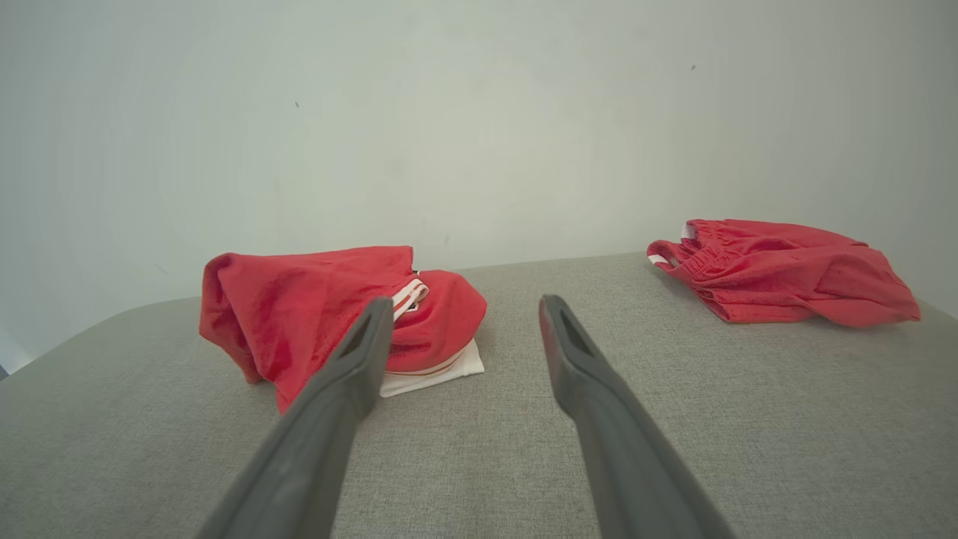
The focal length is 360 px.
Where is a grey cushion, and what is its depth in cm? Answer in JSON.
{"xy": [803, 409], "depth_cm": 21.2}
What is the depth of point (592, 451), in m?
0.072
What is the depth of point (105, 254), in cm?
69.2
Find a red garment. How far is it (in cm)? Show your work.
Position in the image: (284, 302)
Edges: (202, 335), (480, 322)
Apparent size = sqrt((480 - 202)^2 + (335 - 322)^2) = 278 px
Real size: about 18.6 cm
Distance from the camera = focal length * real size / apparent size = 360 * 18.6 / 278 = 24.1 cm
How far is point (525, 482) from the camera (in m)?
0.201
